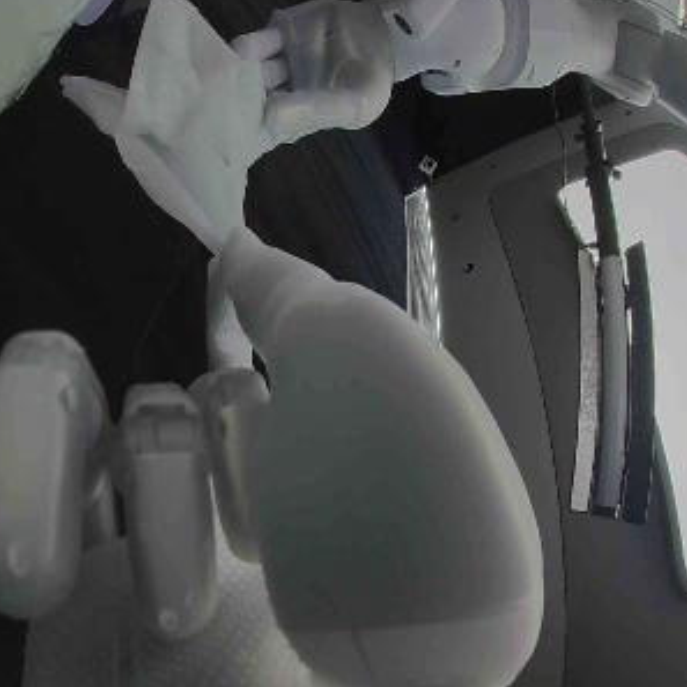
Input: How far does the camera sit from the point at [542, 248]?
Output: 169 centimetres.
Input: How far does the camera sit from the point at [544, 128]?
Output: 221 centimetres.
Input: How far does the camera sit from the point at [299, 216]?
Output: 120 centimetres.
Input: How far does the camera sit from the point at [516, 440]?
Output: 128 centimetres.
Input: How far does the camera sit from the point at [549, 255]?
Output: 164 centimetres.
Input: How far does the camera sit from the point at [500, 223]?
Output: 200 centimetres.
